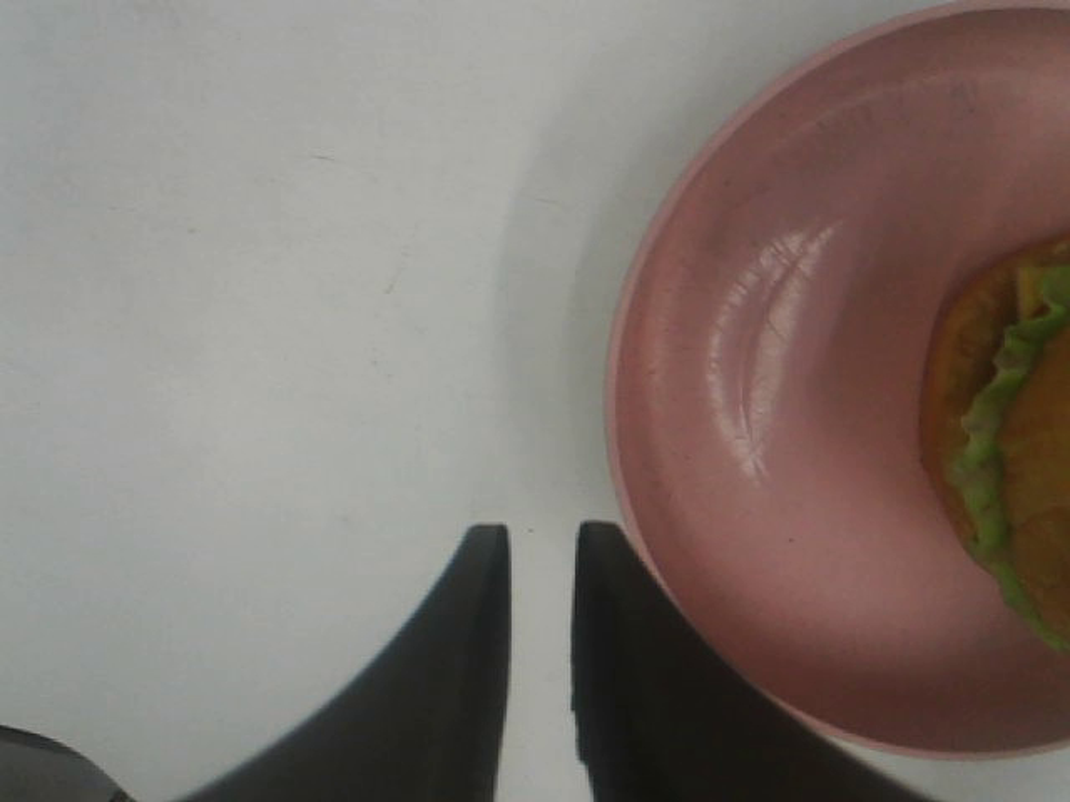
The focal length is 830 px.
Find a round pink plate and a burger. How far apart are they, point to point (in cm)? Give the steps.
Round pink plate: pixel (784, 386), depth ~ 25.6 cm
Burger: pixel (1020, 433), depth ~ 19.3 cm
Gap across the image ~ 3.6 cm
Depth gap = 25.6 - 19.3 = 6.3 cm
Total distance = sqrt(gap across the image**2 + depth gap**2) = sqrt(3.6**2 + 6.3**2) = 7.3 cm
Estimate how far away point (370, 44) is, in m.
0.241
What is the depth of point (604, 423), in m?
0.253
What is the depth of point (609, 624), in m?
0.090
